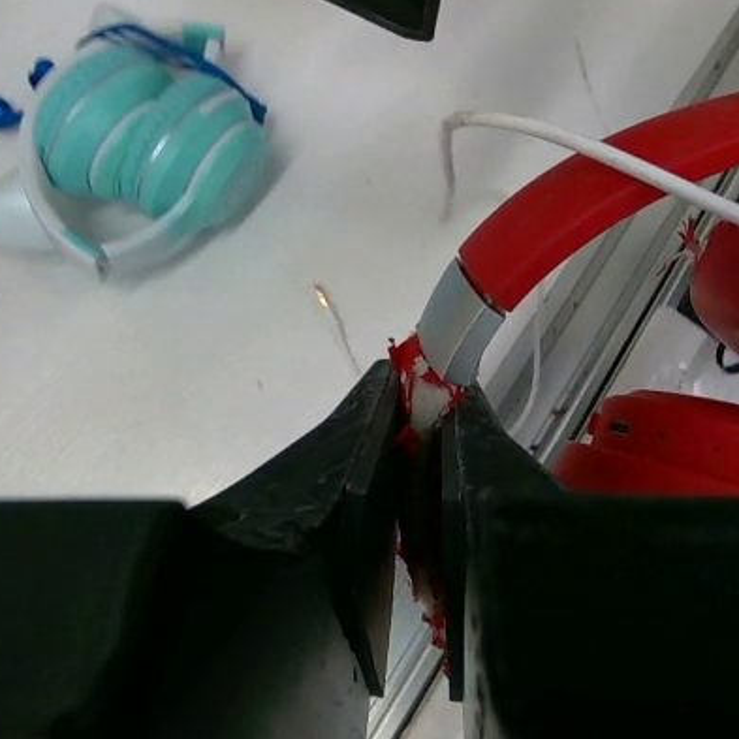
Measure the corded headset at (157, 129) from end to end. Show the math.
Physical size ≈ 12.7 cm
Edges: (27, 200), (238, 85)
Size in the image = √((238 - 27)² + (200 - 85)²) = 240 px
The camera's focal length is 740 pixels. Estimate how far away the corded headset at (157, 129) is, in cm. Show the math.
Depth = focal length · physical size / size in the image = 740 · 12.7 / 240 = 39.2 cm
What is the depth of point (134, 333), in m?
0.421
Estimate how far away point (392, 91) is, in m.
0.499
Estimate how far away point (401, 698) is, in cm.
38.2
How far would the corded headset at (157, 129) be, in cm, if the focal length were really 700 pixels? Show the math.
Depth = focal length · physical size / size in the image = 700 · 12.7 / 240 = 37.0 cm
